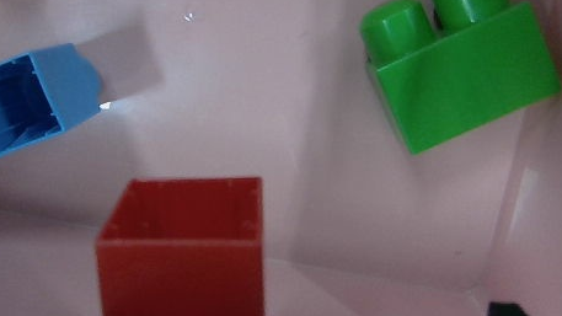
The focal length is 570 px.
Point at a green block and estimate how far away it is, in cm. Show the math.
Location: (449, 81)
Edges: (379, 87), (536, 19)
Span in the image = √((536 − 379)² + (87 − 19)²) = 171 px
Real span ≈ 6.4 cm
Depth = focal length × real span / span in the image = 570 × 6.4 / 171 = 21.3 cm
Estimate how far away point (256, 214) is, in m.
0.123
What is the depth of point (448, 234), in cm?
26.4
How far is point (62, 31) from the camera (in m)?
0.258
